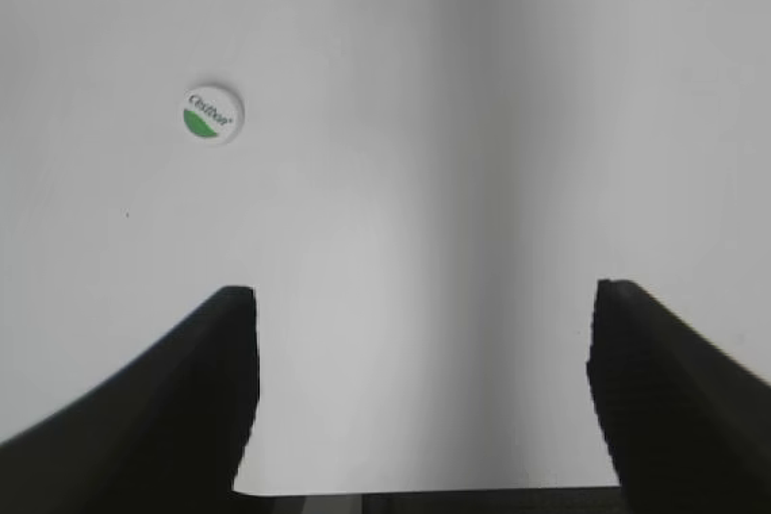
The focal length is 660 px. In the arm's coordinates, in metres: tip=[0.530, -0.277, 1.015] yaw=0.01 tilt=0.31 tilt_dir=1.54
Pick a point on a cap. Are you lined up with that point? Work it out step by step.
Cap: pixel (211, 115)
Where the gripper would land: (415, 190)
Gap right in the picture ≈ -0.107 m
Gap up in the picture ≈ 0.040 m
Picture right, in the arm's axes = (cos(yaw), sin(yaw)) = (cos(0.01), sin(0.01)) = (1.000, 0.010)
Picture up, in the arm's axes = (-sin(yaw), cos(yaw)) = (-0.010, 1.000)
Move = gap right × picture right + gap up × picture up = -0.107 × (1.000, 0.010) + 0.040 × (-0.010, 1.000) = (-0.107, 0.039) m
Goal = tip + move = (0.530, -0.277) + (-0.107, 0.039) = (0.423, -0.238) m
Distance to move = √((-0.107)² + 0.039²) = 0.114 m
Lined up (within 0.02 m)? 0.114 ≥ 0.02, so no
